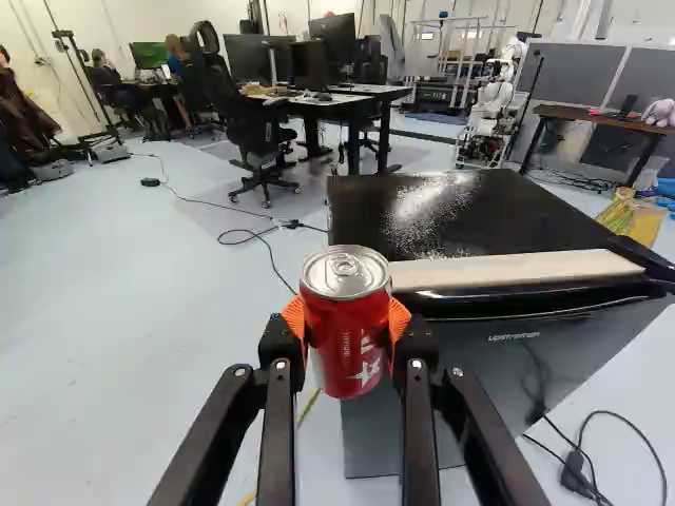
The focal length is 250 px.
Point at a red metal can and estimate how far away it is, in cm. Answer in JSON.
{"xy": [345, 281], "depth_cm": 15.4}
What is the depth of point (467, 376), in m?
0.119
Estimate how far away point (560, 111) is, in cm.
236.1
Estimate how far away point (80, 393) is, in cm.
95.7
